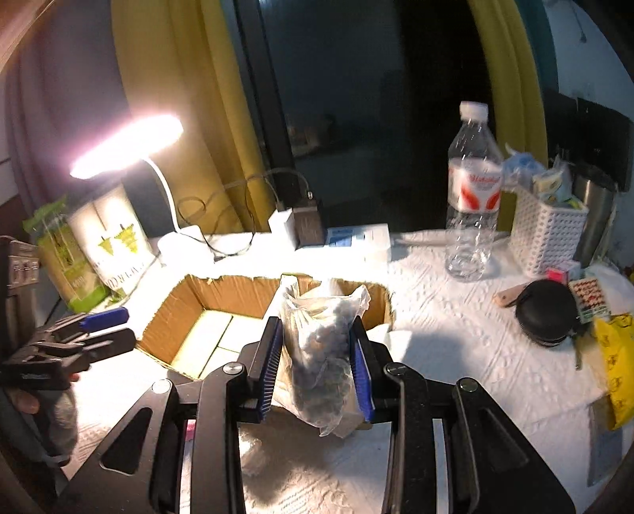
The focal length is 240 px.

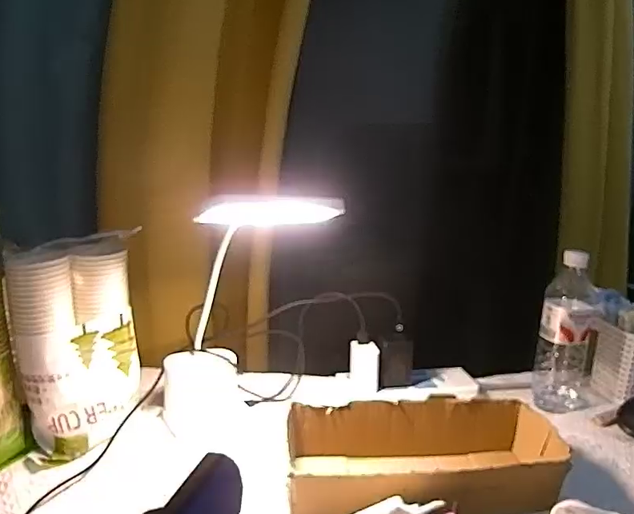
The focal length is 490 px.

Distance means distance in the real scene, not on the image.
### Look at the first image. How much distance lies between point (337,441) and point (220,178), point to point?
59.7 centimeters

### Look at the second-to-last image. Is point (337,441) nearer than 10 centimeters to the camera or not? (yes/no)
no

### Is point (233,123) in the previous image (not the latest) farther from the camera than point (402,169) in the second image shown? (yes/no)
no

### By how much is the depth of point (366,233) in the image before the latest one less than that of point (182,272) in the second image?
31.7 centimeters

